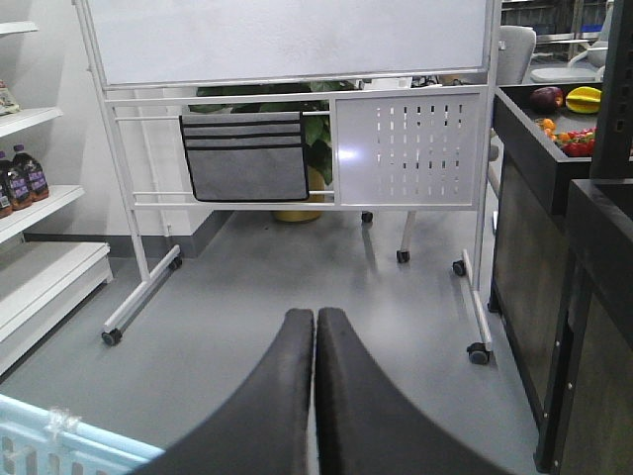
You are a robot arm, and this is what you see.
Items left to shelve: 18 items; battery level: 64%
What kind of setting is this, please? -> It is an indoor space with a smooth grey floor, laid out rather like a small shop.
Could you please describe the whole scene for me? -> A white-framed board on wheels stands on a smooth grey floor, with a leafy plant in a yellow pot behind it. White shelves with dark bottles are on the left, and dark display units holding colourful produce are on the right. A dark gripper reaches in from the bottom, near the edge of a pale blue plastic object.
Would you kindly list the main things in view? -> Wheeled board, shelves, bottles, potted plant, produce displays, gripper
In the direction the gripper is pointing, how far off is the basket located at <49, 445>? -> ~16.1 cm
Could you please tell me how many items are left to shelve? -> 18 items
